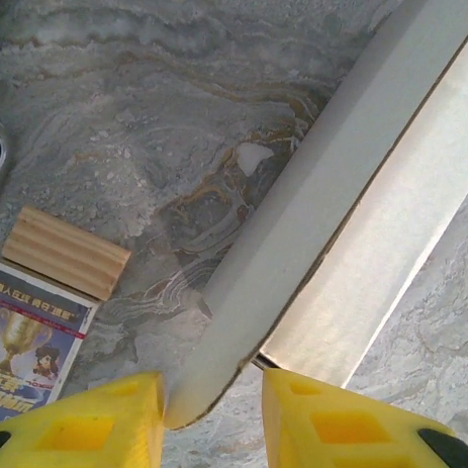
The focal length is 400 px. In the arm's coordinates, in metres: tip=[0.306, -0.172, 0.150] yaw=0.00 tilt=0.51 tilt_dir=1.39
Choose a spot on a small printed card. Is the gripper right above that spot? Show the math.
Small printed card: at (9, 356)
Where the gripper would land: (209, 386)
Gap right in the image ≈ -0.092 m
Gap up in the image ≈ -0.016 m (measured parallel to the ground, though from here the point appears above the landing spot)
Image right, in the arm's axes = (cos(yaw), sin(yaw)) = (cos(0.00), sin(0.00)) = (1.000, 0.000)
Image up, in the arm's axes = (-sin(yaw), cos(yaw)) = (0.000, 1.000)
Move = gap right × image right + gap up × image up = -0.092 × (1.000, 0.000) + (-0.016) × (0.000, 1.000) = (-0.092, -0.016) m
Goal = tip + move = (0.306, -0.172) + (-0.092, -0.016) = (0.214, -0.188) m
Distance to move = √((-0.092)² + (-0.016)²) = 0.093 m
Lined up (within 0.02 m)? 0.093 ≥ 0.02, so no
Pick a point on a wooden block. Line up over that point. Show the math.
Wooden block: at (65, 253)
Where the gripper would land: (209, 386)
Gap right in the image ≈ -0.066 m
Gap up in the image ≈ 0.036 m
Image right, in the arm's axes = (cos(yaw), sin(yaw)) = (cos(0.00), sin(0.00)) = (1.000, 0.000)
Image up, in the arm's axes = (-sin(yaw), cos(yaw)) = (0.000, 1.000)
Move = gap right × image right + gap up × image up = -0.066 × (1.000, 0.000) + 0.036 × (0.000, 1.000) = (-0.066, 0.036) m
Goal = tip + move = (0.306, -0.172) + (-0.066, 0.036) = (0.240, -0.136) m
Distance to move = √((-0.066)² + 0.036²) = 0.075 m
Lined up before moving (within 0.02 m)? 0.075 ≥ 0.02, so no
